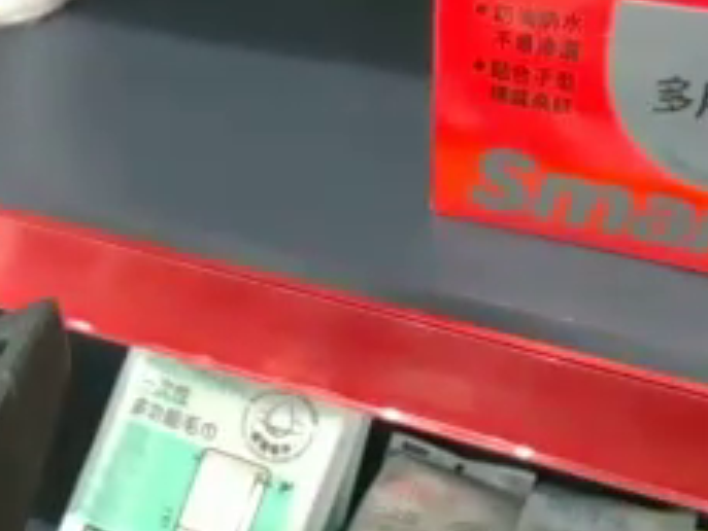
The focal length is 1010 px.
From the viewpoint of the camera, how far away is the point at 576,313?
32.8 cm

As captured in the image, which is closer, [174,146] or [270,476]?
[174,146]

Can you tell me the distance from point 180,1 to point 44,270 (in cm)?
18.9

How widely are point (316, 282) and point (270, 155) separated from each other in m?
0.077

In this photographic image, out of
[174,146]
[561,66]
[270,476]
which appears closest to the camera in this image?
[561,66]

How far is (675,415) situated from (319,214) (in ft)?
0.468

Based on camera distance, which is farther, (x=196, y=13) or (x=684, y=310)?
(x=196, y=13)

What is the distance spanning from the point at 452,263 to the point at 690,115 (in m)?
0.089

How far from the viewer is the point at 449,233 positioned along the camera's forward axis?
0.362 m

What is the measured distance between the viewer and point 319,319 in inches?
13.64

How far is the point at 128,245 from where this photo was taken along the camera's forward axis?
0.373m

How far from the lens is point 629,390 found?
1.018ft

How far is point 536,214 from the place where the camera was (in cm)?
35.3

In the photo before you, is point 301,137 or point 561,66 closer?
point 561,66

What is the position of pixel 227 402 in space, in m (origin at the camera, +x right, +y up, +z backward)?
(-0.091, -0.100, -0.720)

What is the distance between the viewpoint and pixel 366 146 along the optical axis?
1.339ft

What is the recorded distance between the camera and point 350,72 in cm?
45.7

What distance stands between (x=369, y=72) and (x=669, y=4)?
18.2cm

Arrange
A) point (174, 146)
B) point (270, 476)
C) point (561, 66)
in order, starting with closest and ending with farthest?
point (561, 66) < point (174, 146) < point (270, 476)

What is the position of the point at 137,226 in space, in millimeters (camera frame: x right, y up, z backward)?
(-79, 13, -373)

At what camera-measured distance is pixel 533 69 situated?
0.322m

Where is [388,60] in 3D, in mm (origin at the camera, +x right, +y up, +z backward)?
(14, 90, -467)

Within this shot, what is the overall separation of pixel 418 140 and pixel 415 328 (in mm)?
105
